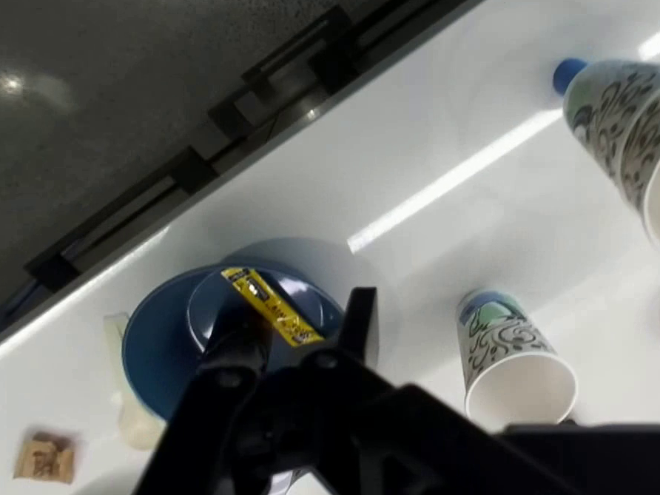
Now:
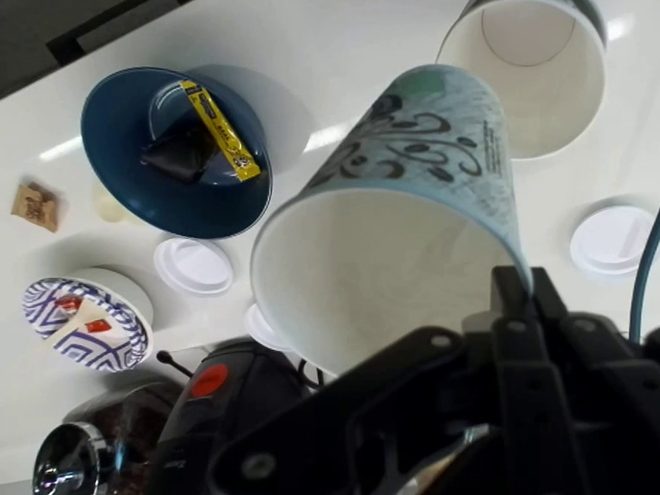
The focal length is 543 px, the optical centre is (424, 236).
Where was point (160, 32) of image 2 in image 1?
[190, 224]
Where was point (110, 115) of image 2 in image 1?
[152, 335]
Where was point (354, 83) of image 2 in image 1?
[416, 223]
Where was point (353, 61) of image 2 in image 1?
[412, 200]
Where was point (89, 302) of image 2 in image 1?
out of view
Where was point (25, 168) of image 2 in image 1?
[33, 418]
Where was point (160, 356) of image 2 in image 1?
out of view
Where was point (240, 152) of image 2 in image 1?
[300, 327]
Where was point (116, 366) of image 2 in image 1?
out of view
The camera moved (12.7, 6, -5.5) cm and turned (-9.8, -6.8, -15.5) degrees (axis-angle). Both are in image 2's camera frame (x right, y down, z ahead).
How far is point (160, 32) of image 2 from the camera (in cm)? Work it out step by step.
Match in image 1: (190, 224)
Lens distortion: small
With the camera's turn undone = (190, 224) rotated by (9.8, 6.8, 15.5) degrees = (281, 80)
Parallax in x = 281 − 160 = 121 px
Pixels from centre = 281 − 424 = -143 px
Depth = (focal length × move right − pixels from centre × move ahead) ÷ parallax = (543 × 12.7 − (-143) × (-5.5)) ÷ 121 = (6896.1 − 786.5) ÷ 121 = 6109.6 ÷ 121 = 50.5 cm
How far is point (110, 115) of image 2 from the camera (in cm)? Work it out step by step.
Match in image 1: (152, 335)
Lens distortion: small
With the camera's turn undone = (152, 335) rotated by (9.8, 6.8, 15.5) degrees = (226, 176)
Parallax in x = 226 − 110 = 116 px
Pixels from centre = 226 − 424 = -198 px
Depth = (focal length × move right − pixels from centre × move ahead) ÷ parallax = (543 × 12.7 − (-198) × (-5.5)) ÷ 116 = (6896.1 − 1089) ÷ 116 = 5807.1 ÷ 116 = 50.1 cm
